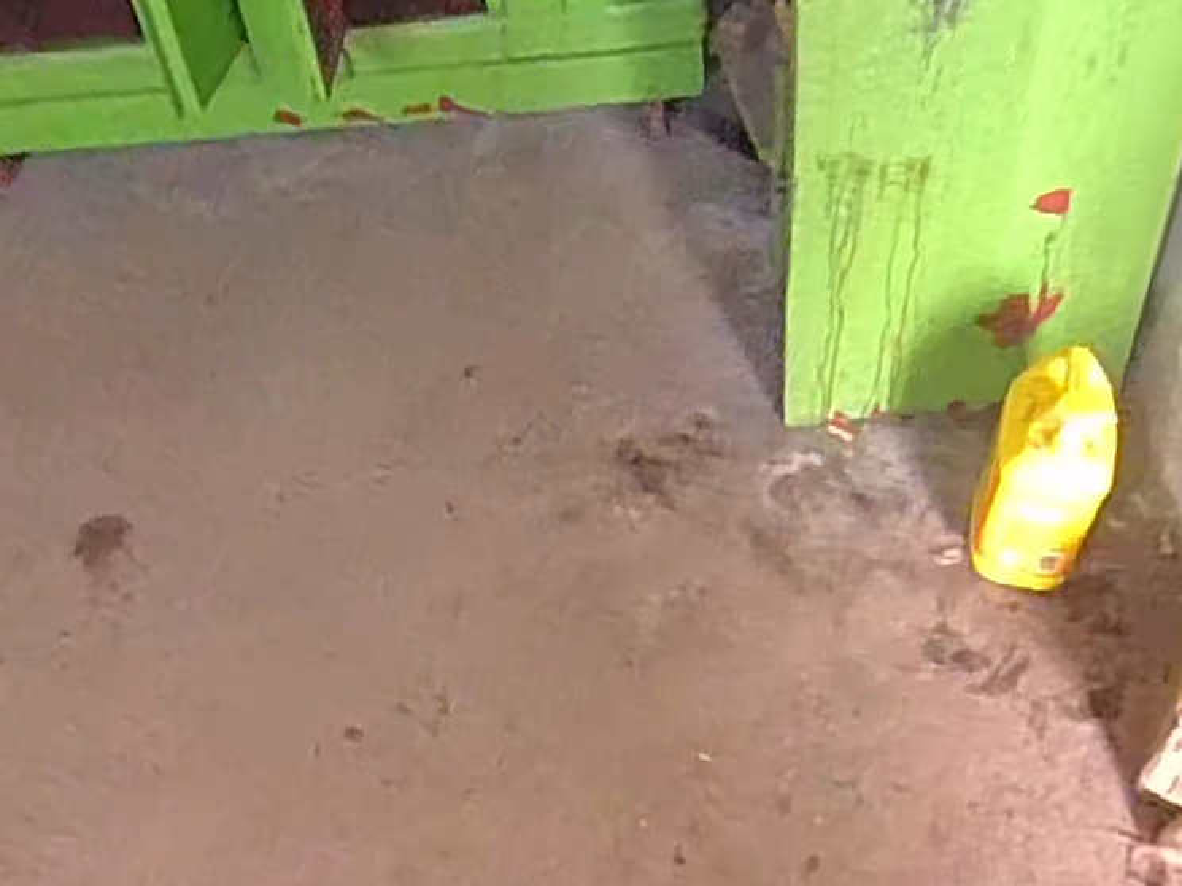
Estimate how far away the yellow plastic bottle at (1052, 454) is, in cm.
154.3
